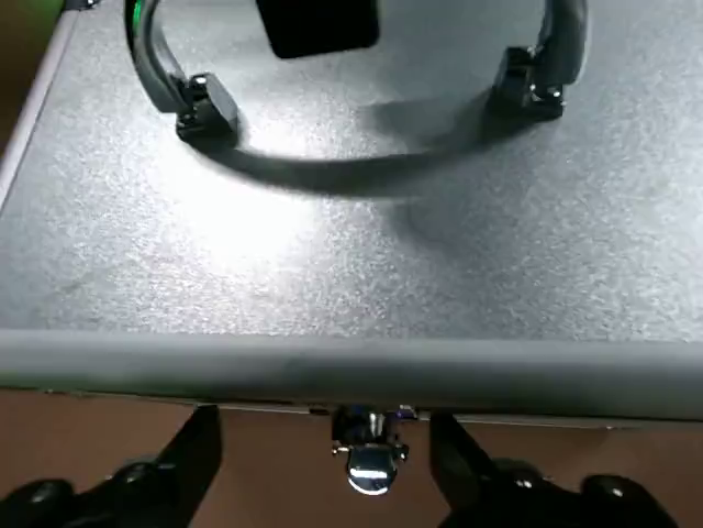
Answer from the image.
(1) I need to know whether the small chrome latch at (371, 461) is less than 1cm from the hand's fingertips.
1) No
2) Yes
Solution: 1) No
